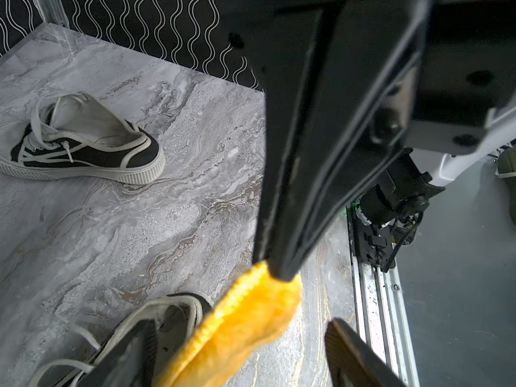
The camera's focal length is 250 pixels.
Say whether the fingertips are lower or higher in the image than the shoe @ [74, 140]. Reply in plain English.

In the image, the fingertips appear lower than the shoe @ [74, 140].

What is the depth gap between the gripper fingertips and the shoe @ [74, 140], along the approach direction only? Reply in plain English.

In the gripper's forward direction, the gap from the tips to the shoe @ [74, 140] measures 0.251m.

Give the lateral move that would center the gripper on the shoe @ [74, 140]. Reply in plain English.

To line the gripper up with the shoe @ [74, 140], it needs to move 0.216m to the left.

